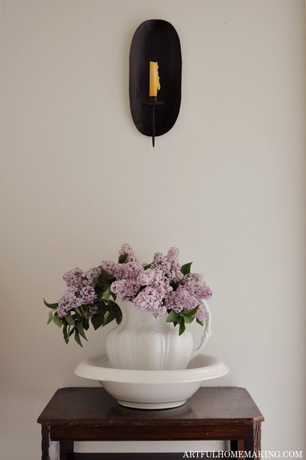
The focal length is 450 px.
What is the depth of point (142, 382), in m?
1.085
